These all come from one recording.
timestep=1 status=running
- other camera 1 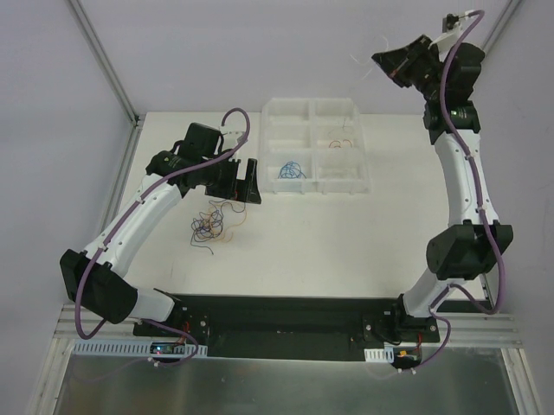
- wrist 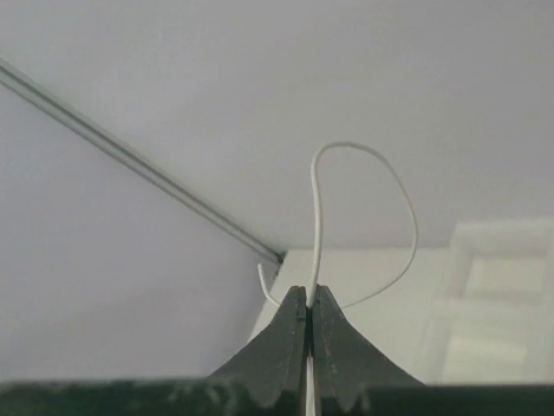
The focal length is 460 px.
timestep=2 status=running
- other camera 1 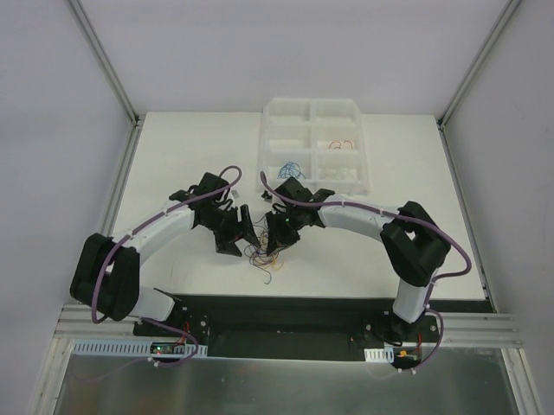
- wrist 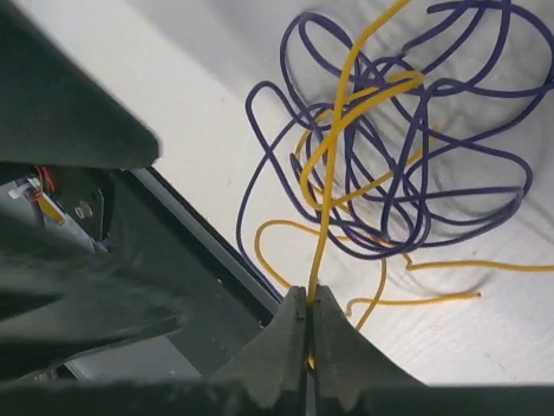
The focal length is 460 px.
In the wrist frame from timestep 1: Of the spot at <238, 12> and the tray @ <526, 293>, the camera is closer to the spot at <238, 12>.
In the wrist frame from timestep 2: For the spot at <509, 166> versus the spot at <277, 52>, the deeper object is the spot at <277, 52>.
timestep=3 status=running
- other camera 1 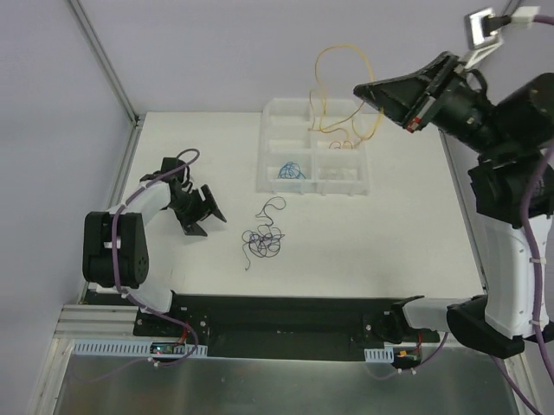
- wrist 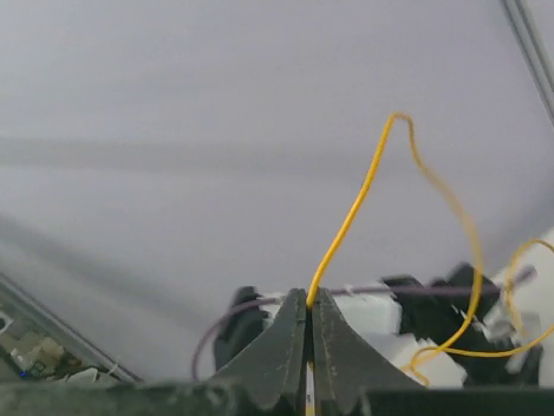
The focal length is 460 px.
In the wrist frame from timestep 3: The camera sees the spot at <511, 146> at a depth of 0.937 m.
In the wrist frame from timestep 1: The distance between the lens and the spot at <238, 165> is 0.759 m.
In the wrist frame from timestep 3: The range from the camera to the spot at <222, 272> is 0.891 m.
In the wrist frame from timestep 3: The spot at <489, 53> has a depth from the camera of 0.869 m.
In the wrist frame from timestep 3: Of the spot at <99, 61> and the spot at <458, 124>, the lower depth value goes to the spot at <99, 61>.
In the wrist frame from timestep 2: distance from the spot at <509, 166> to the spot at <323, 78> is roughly 0.073 m
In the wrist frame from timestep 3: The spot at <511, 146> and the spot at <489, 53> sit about 0.199 m from each other.
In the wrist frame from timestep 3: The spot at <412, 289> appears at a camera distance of 0.593 m.
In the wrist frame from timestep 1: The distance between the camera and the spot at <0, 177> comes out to 0.801 m.
